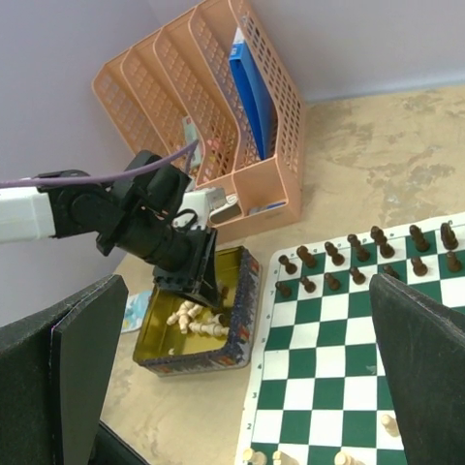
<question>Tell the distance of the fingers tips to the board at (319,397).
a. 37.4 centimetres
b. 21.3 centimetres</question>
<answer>a. 37.4 centimetres</answer>
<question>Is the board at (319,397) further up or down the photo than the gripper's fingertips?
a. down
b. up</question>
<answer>a. down</answer>
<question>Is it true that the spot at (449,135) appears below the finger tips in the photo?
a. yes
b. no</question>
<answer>b. no</answer>
